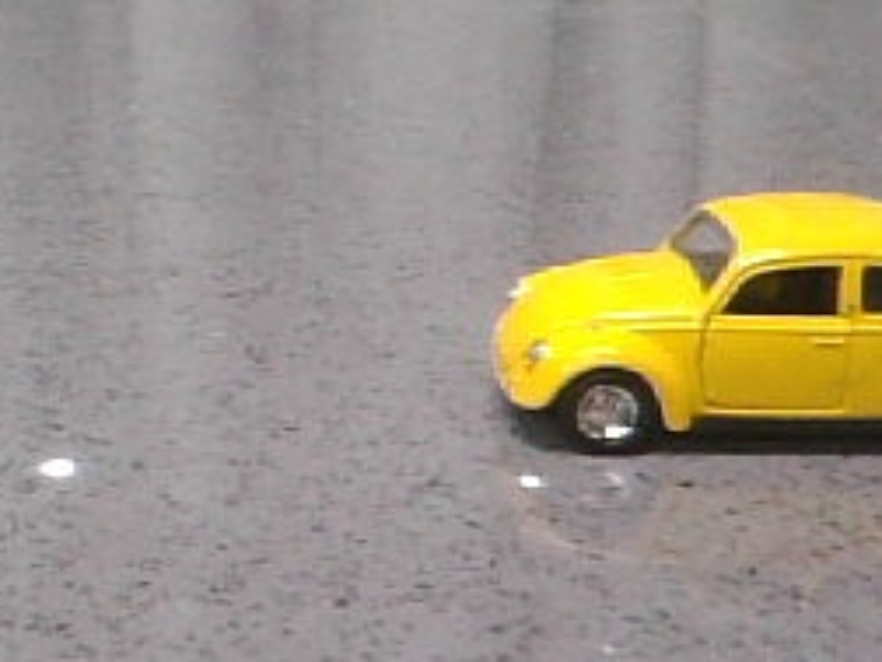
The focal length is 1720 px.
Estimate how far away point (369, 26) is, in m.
0.78
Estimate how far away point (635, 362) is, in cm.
31.4
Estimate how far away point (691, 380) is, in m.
0.32
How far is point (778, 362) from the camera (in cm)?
31.4
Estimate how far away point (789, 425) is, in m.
0.32
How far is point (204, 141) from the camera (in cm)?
77.6
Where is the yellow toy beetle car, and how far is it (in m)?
(757, 306), 0.312 m
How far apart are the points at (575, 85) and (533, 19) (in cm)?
6.0
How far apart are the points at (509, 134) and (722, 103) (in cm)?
9.7
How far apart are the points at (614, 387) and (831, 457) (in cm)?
4.6
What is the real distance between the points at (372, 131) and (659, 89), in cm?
13.0
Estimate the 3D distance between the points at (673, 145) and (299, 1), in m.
0.19
